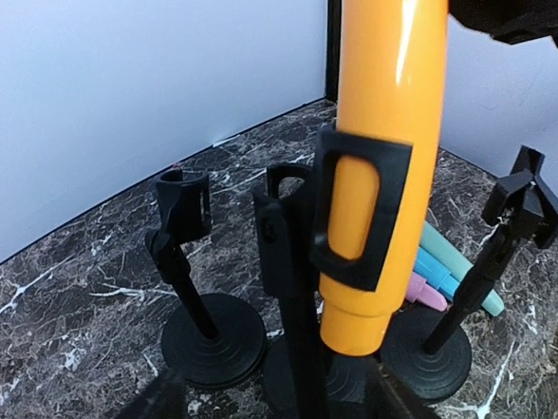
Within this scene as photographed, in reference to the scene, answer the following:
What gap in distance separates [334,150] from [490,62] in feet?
2.035

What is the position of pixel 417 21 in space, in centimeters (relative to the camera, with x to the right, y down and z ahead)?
(3.6, -4.8, 6.9)

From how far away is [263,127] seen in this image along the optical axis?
0.662m

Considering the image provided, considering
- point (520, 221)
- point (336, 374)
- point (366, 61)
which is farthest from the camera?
point (336, 374)

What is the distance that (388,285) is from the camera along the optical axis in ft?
0.302

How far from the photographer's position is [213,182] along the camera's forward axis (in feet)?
1.727

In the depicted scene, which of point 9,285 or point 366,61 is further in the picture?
point 9,285

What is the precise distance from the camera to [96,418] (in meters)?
0.248

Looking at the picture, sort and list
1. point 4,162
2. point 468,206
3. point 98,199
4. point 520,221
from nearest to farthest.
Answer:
point 520,221
point 4,162
point 468,206
point 98,199

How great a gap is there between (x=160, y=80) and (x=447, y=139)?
0.598 m

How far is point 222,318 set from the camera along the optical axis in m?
0.325

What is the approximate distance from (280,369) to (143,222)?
30.1 centimetres

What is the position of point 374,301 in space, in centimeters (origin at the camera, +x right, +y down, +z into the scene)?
(2.9, 2.8, 9.4)

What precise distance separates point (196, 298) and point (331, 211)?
0.649 ft

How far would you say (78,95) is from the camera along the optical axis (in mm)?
410

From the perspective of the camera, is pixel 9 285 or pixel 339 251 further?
pixel 9 285

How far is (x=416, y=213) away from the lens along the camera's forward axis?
0.284 ft

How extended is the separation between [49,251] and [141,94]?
11.66 inches

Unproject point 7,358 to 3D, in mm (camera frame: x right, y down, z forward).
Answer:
(-343, 189, 280)

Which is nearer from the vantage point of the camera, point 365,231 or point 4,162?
point 365,231

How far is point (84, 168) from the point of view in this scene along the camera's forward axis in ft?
1.552

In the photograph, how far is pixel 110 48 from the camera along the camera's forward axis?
410mm

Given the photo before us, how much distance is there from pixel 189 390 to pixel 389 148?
303mm
